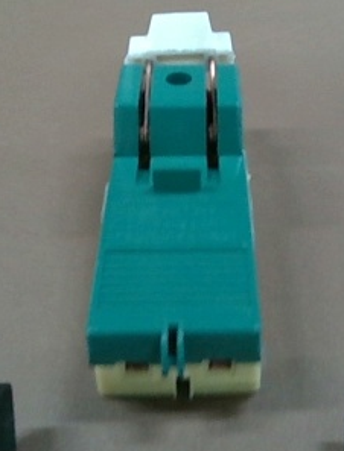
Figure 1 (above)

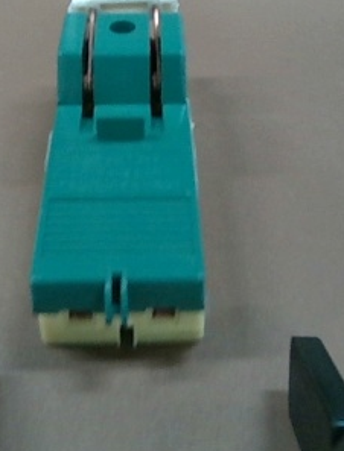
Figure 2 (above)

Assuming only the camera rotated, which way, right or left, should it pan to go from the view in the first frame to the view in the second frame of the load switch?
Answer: right
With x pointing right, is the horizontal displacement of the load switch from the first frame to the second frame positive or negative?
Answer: negative
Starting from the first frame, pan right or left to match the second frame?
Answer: right
